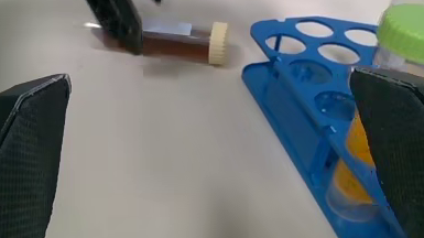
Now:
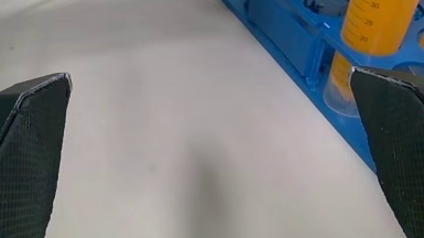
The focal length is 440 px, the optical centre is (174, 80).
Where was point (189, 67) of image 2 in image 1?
[201, 149]
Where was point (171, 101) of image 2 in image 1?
[180, 183]
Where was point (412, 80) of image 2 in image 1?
on the gripper
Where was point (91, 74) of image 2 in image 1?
[108, 146]
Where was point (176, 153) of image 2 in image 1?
out of view
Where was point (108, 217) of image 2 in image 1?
out of view
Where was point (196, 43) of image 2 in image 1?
[210, 124]
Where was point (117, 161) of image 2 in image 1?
out of view
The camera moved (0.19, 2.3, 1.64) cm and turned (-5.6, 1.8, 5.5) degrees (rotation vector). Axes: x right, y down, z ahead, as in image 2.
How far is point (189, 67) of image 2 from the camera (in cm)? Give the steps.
In image 1: (201, 149)
Lens distortion: small
Corrected for the turn = (201, 149) rotated by (5.6, -1.8, -5.5) degrees = (191, 103)
Disparity in y = 103 - 67 = 36 px
Pixels from centre = 103 - 80 = 23 px
Depth = (focal length × move down - pixels from centre × move ahead) / disparity = (440 × 2.3 - 23 × 1.64) / 36 = (1012 - 37.72) / 36 = 974.28 / 36 = 27.1 cm
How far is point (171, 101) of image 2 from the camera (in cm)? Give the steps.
In image 1: (180, 183)
Lens distortion: small
Corrected for the turn = (180, 183) rotated by (5.6, -1.8, -5.5) degrees = (174, 138)
Disparity in y = 138 - 101 = 37 px
Pixels from centre = 138 - 80 = 58 px
Depth = (focal length × move down - pixels from centre × move ahead) / disparity = (440 × 2.3 - 58 × 1.64) / 37 = (1012 - 95.12) / 37 = 916.88 / 37 = 24.8 cm
